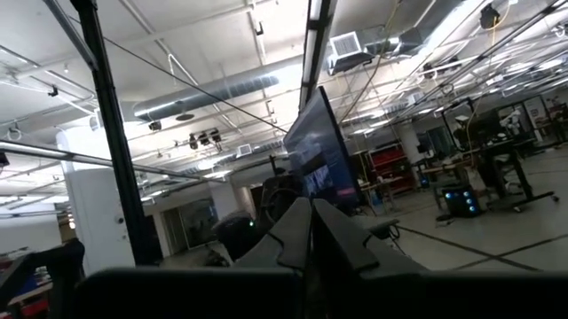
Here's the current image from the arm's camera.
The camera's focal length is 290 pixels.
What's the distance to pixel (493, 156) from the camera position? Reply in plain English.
The distance from the camera to pixel (493, 156) is 4.542 metres.
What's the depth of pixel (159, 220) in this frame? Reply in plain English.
From the lens, pixel (159, 220) is about 4.726 metres away.
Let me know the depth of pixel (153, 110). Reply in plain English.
Along the camera's viewing axis, pixel (153, 110) is 3.438 metres out.
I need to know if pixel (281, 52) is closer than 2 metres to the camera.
No.
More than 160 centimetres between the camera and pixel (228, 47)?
Yes.
